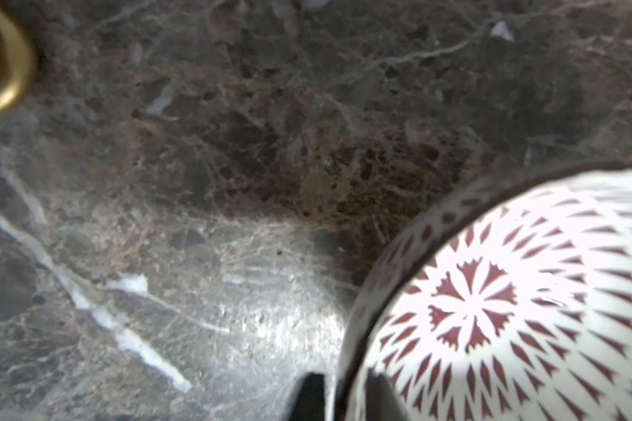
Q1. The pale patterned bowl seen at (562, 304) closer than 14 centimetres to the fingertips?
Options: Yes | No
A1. Yes

